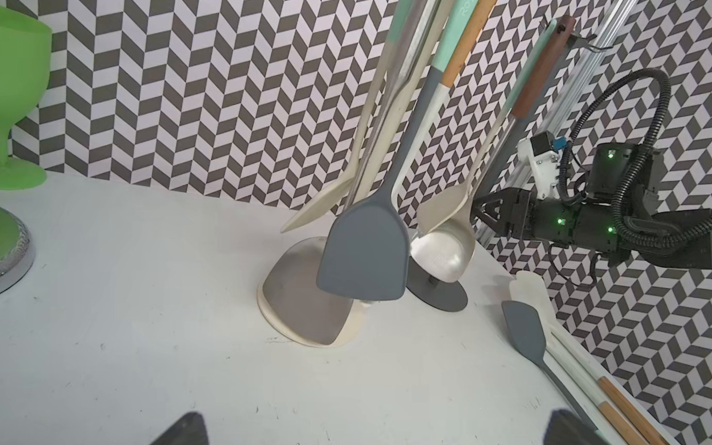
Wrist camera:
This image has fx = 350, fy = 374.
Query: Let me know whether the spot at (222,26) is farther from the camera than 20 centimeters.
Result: Yes.
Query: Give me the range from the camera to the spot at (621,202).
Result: 39.1 centimeters.
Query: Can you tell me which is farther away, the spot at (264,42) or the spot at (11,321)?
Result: The spot at (264,42).
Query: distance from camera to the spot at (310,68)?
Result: 54.0 centimeters.
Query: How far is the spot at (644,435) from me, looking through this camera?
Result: 48.8 centimeters.
